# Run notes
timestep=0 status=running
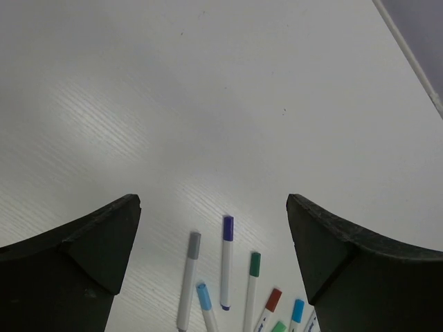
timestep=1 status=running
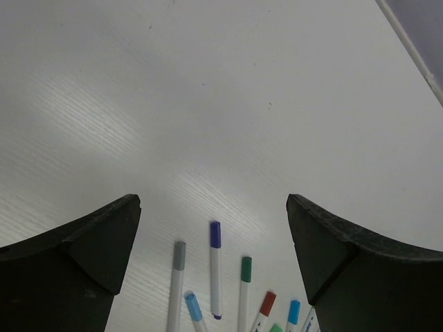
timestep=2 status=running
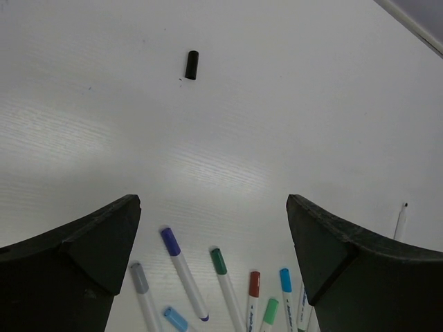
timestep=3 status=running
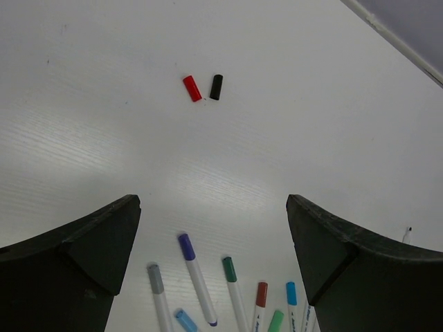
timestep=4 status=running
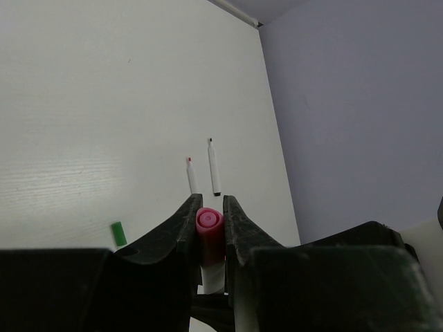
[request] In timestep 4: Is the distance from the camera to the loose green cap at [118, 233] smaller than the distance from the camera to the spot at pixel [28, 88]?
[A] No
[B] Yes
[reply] [A] No
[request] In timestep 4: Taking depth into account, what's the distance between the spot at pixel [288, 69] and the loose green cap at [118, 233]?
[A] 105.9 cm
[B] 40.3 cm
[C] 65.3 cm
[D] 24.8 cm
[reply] [C] 65.3 cm
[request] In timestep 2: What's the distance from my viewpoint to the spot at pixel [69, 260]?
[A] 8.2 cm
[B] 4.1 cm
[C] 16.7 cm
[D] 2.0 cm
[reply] [A] 8.2 cm
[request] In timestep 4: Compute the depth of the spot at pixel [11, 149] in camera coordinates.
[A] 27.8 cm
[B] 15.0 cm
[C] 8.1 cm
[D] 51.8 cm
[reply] [A] 27.8 cm
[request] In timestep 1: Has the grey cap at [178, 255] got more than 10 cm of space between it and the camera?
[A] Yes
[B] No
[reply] [A] Yes
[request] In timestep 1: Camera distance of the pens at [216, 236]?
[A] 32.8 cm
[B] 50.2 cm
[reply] [A] 32.8 cm
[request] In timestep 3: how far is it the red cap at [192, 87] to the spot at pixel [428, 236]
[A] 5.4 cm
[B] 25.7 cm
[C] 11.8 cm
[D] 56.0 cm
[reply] [D] 56.0 cm
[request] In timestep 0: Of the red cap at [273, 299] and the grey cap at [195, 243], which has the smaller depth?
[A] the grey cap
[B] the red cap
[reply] [A] the grey cap
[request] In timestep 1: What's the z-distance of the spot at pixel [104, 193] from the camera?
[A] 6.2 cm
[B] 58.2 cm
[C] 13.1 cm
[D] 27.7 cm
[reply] [D] 27.7 cm
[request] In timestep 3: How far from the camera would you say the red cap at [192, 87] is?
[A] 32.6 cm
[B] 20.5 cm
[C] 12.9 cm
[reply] [A] 32.6 cm
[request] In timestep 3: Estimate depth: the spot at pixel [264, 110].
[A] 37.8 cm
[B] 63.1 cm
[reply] [A] 37.8 cm
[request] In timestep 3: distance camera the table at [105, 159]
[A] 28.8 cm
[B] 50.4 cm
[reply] [A] 28.8 cm
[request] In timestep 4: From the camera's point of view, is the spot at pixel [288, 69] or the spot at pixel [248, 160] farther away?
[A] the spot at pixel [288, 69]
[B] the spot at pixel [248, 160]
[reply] [A] the spot at pixel [288, 69]
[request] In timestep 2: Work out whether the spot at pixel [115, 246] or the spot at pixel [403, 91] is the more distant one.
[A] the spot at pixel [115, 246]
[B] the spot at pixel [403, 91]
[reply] [B] the spot at pixel [403, 91]
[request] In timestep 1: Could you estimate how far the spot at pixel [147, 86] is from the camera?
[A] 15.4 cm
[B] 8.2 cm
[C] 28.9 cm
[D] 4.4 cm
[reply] [C] 28.9 cm
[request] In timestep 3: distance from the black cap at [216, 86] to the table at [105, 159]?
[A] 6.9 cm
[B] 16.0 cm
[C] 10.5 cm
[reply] [B] 16.0 cm
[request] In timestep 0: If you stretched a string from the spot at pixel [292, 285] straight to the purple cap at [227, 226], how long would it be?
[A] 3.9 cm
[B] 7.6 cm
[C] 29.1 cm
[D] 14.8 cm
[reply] [D] 14.8 cm
